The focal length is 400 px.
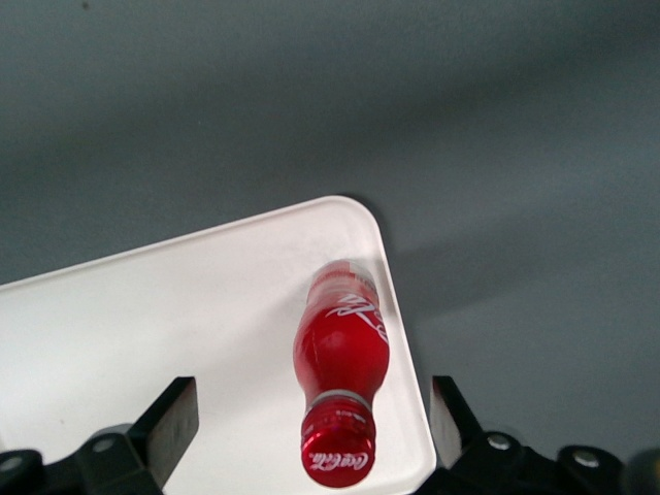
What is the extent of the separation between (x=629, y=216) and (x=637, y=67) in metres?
0.108

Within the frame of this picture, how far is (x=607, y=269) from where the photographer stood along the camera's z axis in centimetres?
31.3

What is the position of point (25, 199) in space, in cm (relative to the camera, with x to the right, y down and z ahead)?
(-23.5, -3.7, 29.9)

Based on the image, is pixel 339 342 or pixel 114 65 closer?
pixel 339 342

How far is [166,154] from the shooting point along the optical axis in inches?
11.52

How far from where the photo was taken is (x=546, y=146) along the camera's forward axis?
294 millimetres

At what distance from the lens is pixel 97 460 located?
0.090 m

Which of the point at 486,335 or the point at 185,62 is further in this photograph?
the point at 486,335

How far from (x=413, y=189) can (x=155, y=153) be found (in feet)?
0.635

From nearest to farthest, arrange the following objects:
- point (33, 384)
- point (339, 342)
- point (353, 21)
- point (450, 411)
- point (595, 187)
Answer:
point (450, 411) < point (339, 342) < point (353, 21) < point (595, 187) < point (33, 384)

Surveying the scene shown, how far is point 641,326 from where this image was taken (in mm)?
323

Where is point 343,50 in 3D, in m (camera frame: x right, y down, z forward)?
(0.006, -0.140, 0.279)

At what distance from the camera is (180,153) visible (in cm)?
29.3

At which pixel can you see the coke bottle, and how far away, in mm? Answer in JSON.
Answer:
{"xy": [340, 356], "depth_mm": 188}

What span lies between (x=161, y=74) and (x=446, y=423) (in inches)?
11.32

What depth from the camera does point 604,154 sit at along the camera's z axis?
29.5 centimetres

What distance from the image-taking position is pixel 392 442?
13.37 inches

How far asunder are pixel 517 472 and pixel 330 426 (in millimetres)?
77
